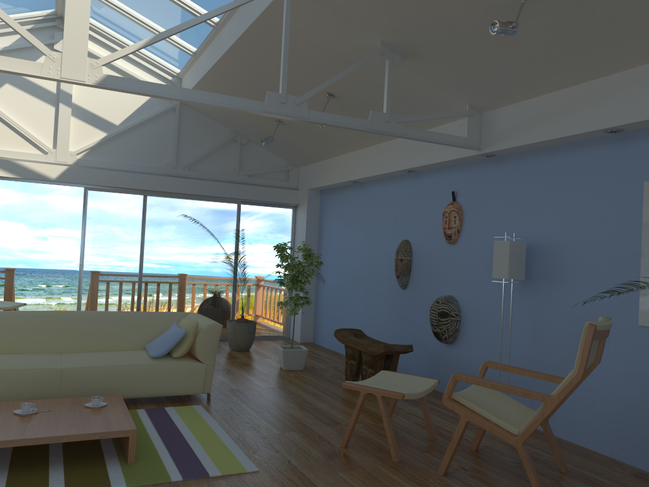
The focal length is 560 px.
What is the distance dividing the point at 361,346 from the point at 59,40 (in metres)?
5.29

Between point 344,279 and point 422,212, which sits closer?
point 422,212

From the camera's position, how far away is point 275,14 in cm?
463

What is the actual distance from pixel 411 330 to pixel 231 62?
11.1ft

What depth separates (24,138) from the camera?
6844mm

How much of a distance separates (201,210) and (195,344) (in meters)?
3.43

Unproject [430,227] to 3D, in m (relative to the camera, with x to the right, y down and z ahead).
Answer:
(1.08, -0.16, 5.74)

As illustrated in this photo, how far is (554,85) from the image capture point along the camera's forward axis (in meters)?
4.07

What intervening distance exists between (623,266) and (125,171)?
594 cm

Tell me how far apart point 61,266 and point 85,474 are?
1107cm

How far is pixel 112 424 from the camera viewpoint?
10.8 ft

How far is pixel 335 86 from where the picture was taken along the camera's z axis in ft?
17.8

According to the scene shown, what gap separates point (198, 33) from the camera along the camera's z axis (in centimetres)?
623

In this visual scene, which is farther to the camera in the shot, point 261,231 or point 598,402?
point 261,231

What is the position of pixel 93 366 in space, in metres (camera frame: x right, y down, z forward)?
(-1.75, 0.94, 4.27)

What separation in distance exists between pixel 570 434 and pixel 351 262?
3.61 metres

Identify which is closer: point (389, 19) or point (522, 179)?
point (389, 19)

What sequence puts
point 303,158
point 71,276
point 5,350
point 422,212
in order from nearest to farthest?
point 5,350 → point 422,212 → point 303,158 → point 71,276

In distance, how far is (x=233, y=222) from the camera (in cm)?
797

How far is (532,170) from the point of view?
179 inches

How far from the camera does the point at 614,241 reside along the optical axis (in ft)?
12.6

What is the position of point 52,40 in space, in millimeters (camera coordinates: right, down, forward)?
(-3353, -2494, 6923)

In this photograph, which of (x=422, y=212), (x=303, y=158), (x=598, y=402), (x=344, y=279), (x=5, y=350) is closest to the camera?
(x=598, y=402)
